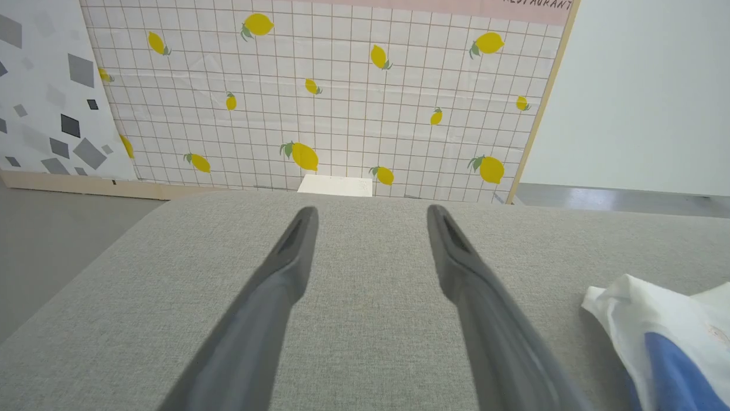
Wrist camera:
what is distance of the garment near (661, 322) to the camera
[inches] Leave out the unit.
6.9
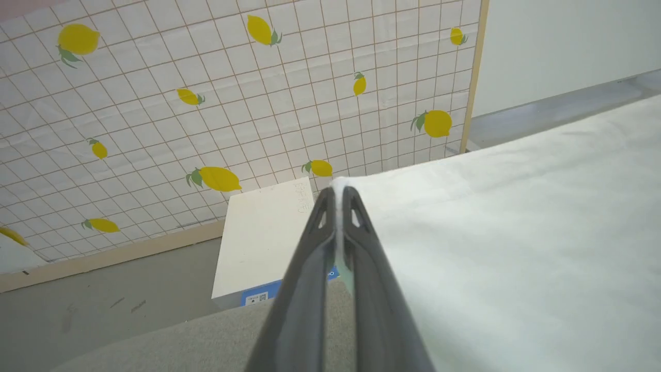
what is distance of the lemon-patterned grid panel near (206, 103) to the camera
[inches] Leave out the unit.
20.8
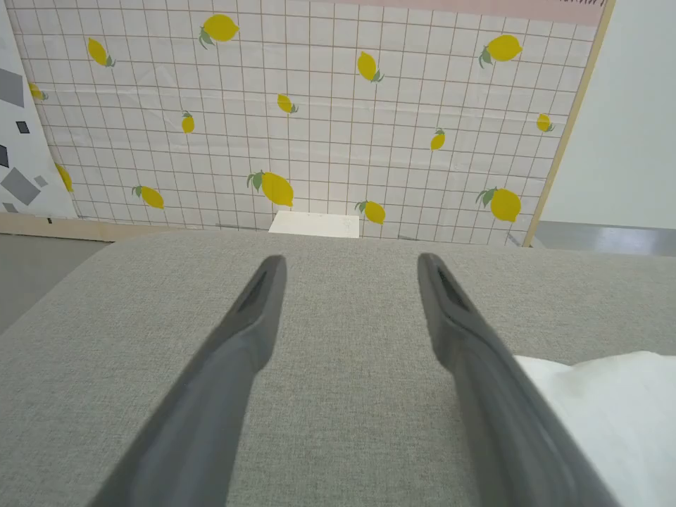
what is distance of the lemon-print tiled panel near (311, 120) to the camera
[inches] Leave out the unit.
31.0
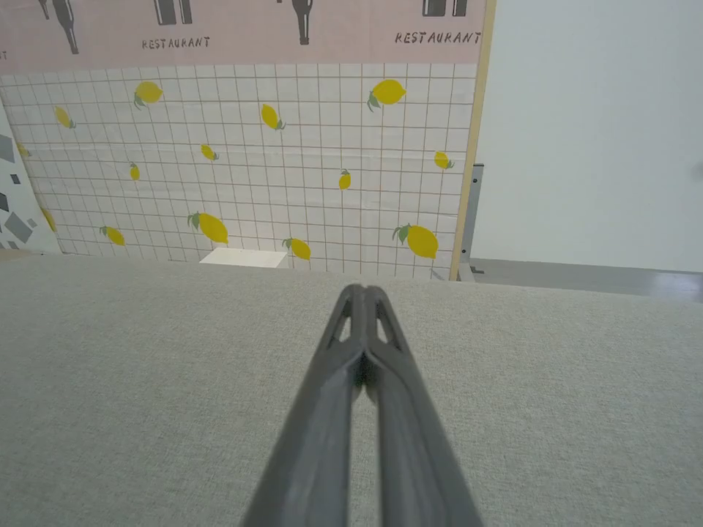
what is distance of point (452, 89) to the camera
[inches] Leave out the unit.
29.9
